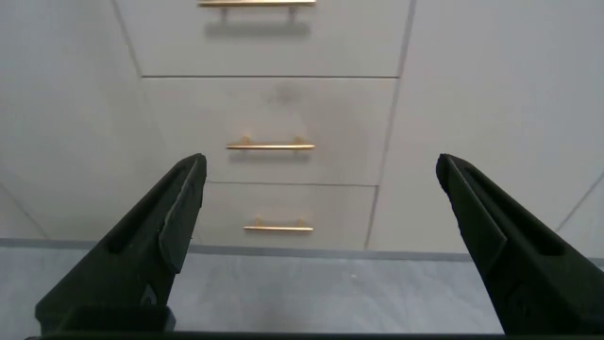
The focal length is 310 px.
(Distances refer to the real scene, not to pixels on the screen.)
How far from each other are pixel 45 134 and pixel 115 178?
13.6 cm

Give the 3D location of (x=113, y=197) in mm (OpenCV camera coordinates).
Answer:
(-395, 56, 648)

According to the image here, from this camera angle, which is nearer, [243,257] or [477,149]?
[477,149]

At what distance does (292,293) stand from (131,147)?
0.485 meters

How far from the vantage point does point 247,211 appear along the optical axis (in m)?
0.646

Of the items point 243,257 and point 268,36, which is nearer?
point 268,36

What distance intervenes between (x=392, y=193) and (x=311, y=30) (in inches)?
13.30

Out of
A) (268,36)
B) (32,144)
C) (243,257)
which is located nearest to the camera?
(268,36)

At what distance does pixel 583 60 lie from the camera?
428 mm

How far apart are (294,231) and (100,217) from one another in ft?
1.448

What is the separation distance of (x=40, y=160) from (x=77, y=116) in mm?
158

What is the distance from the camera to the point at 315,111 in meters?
0.489

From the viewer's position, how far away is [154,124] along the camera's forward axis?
20.51 inches

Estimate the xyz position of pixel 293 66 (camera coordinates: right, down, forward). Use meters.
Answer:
(-0.010, -0.151, 0.444)

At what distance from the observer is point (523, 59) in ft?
1.408

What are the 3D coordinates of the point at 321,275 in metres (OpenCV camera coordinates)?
(0.053, 0.266, 0.787)

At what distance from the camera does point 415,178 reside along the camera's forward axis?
22.49 inches

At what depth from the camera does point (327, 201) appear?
618 millimetres

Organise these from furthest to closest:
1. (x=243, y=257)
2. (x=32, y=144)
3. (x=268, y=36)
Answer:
(x=243, y=257) → (x=32, y=144) → (x=268, y=36)

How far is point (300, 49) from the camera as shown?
16.89 inches

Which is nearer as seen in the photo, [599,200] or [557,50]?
[557,50]

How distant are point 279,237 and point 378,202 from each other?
0.773 ft

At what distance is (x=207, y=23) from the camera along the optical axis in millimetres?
411
